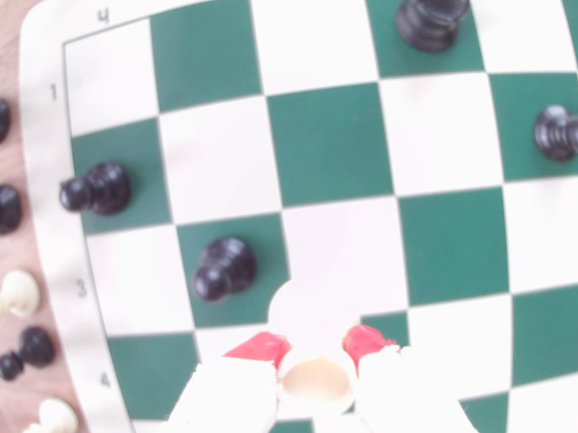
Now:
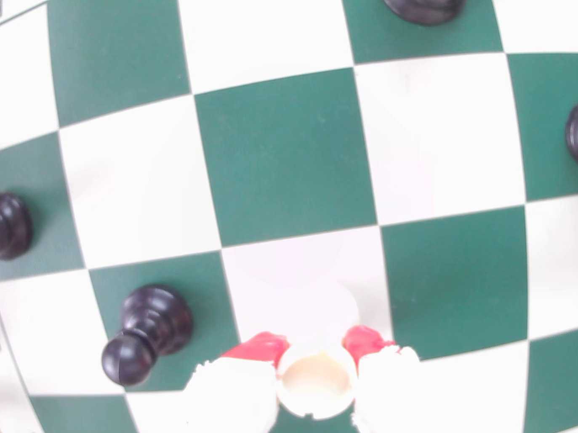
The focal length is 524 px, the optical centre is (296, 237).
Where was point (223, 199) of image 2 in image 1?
[284, 173]
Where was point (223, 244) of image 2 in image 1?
[283, 207]
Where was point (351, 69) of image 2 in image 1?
[377, 83]
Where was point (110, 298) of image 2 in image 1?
[192, 248]
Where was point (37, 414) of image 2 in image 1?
[111, 354]
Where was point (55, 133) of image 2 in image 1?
[156, 118]
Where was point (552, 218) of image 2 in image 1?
[527, 198]
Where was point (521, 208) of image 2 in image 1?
[500, 187]
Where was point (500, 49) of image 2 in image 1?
[483, 70]
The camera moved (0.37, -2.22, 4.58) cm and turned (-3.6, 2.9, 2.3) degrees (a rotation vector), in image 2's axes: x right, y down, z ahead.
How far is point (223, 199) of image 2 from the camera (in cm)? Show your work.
Same point in image 1: (284, 173)
Lens distortion: small
With the camera's turn undone = (284, 173) rotated by (3.6, -2.9, -2.3) degrees = (254, 140)
Parallax in y = 140 − 199 = -59 px
Pixels from centre = 140 − 237 = -97 px
Depth = (focal length × move down − pixels from centre × move ahead) ÷ parallax = (524 × (-2.22) − (-97) × 4.58) ÷ (-59) = (-1163.28 − (-444.26)) ÷ (-59) = -719.02 ÷ (-59) = 12.2 cm
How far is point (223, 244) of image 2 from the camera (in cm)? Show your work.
Same point in image 1: (283, 207)
Lens distortion: small
With the camera's turn undone = (283, 207) rotated by (3.6, -2.9, -2.3) degrees = (254, 175)
Parallax in y = 175 − 244 = -69 px
Pixels from centre = 175 − 237 = -62 px
Depth = (focal length × move down − pixels from centre × move ahead) ÷ parallax = (524 × (-2.22) − (-62) × 4.58) ÷ (-69) = (-1163.28 − (-283.96)) ÷ (-69) = -879.32 ÷ (-69) = 12.7 cm
